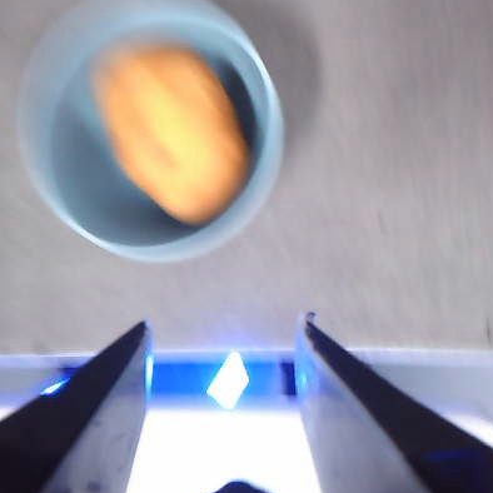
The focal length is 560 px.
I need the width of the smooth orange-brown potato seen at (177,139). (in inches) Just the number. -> 2.5
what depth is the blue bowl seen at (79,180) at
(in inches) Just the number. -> 11.3
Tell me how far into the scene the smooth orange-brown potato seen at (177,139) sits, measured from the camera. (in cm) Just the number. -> 25.8
